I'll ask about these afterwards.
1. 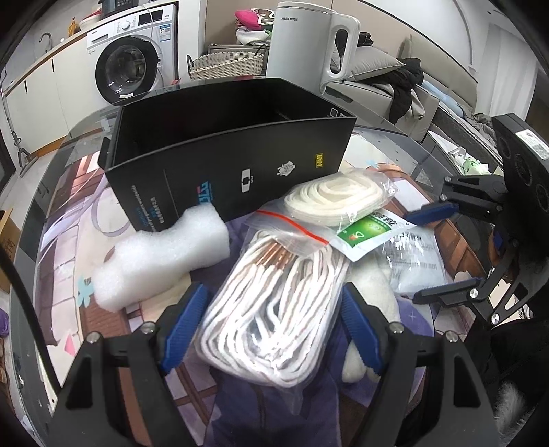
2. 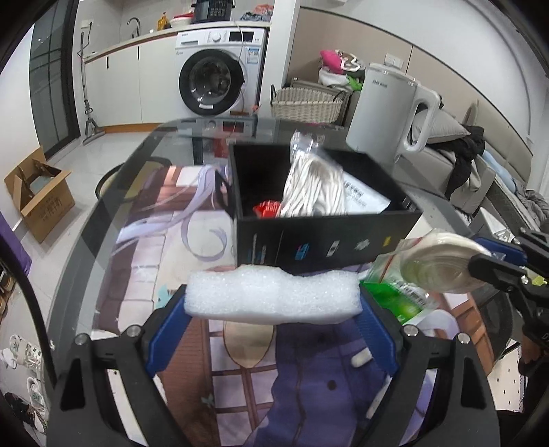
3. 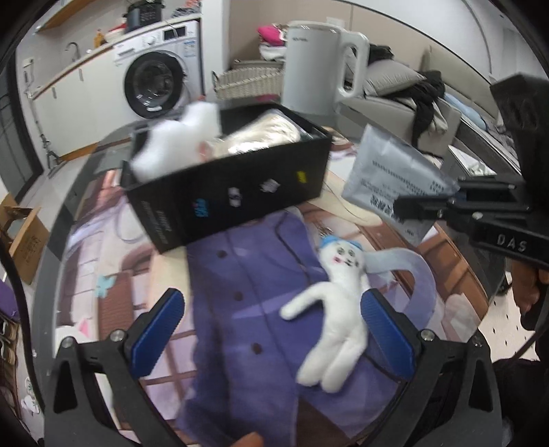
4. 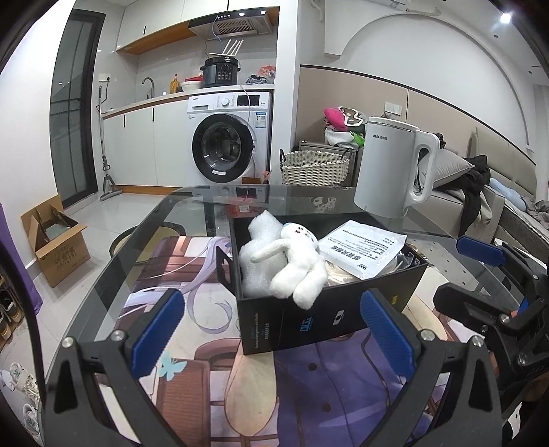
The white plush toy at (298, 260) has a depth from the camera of 14.3 cm.
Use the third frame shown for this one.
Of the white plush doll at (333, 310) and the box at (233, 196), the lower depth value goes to the white plush doll.
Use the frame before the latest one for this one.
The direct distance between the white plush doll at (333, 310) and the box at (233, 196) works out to 11.3 cm.
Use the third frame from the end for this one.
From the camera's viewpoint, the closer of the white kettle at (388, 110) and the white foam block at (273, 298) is the white foam block.
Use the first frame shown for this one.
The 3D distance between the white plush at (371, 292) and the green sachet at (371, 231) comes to 3.8 cm.
